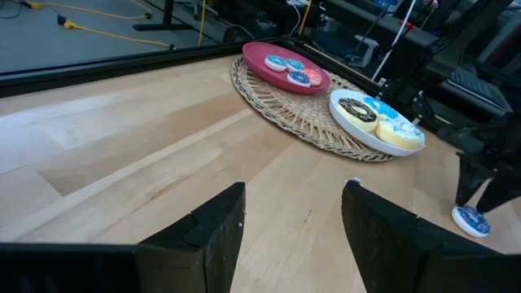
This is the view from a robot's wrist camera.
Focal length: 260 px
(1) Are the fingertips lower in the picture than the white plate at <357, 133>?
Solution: Yes
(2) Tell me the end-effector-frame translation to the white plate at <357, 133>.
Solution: Right: 0.148 meters, then down: 0.071 meters, then forward: 0.329 meters
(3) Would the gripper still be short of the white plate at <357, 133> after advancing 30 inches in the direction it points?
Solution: No
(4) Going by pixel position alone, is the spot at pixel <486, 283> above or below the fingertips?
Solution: Below
